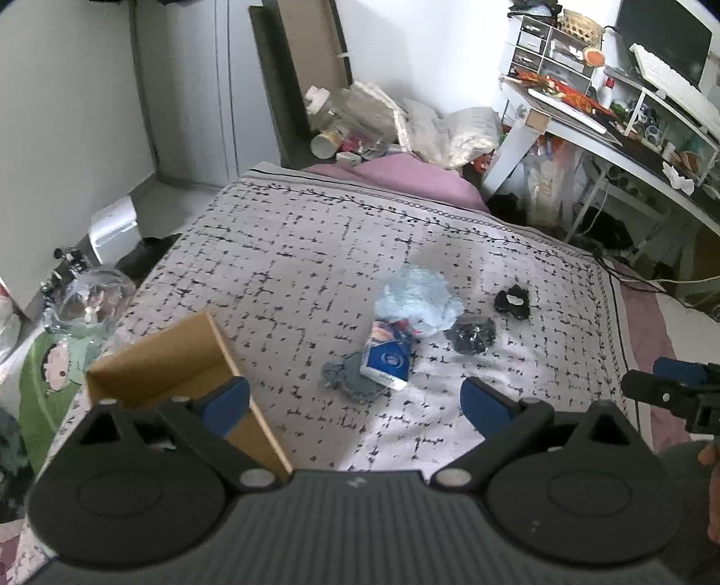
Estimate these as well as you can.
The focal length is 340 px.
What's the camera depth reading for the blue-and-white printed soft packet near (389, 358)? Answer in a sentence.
From the viewpoint of this photo, the blue-and-white printed soft packet near (389, 358) is 35.8 cm away.
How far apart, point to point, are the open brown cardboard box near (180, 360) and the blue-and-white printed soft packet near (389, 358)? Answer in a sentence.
The real-world distance between the open brown cardboard box near (180, 360) and the blue-and-white printed soft packet near (389, 358) is approximately 22.8 cm.
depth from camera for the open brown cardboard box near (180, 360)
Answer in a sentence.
Along the camera's viewing axis, the open brown cardboard box near (180, 360) is 32.1 cm out.
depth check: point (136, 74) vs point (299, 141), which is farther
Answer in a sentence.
Out of point (136, 74) and point (299, 141), the one further from the camera is point (136, 74).
